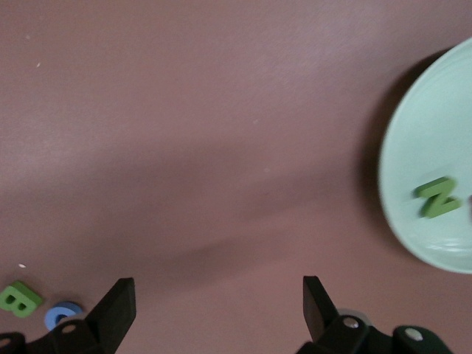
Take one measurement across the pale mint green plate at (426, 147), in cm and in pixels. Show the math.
True size ≈ 15.6 cm
Edge pixels: (425, 71), (425, 261)
Apparent size = 261 - 71 = 190 px
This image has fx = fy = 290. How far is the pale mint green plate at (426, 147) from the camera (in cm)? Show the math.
Distance = focal length · true size / apparent size = 290 · 15.6 / 190 = 23.8 cm
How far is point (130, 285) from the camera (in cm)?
14.4
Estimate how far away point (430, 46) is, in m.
0.227
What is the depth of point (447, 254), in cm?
25.4
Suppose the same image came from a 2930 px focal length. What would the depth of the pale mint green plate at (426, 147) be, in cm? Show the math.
Distance = focal length · true size / apparent size = 2930 · 15.6 / 190 = 240.6 cm
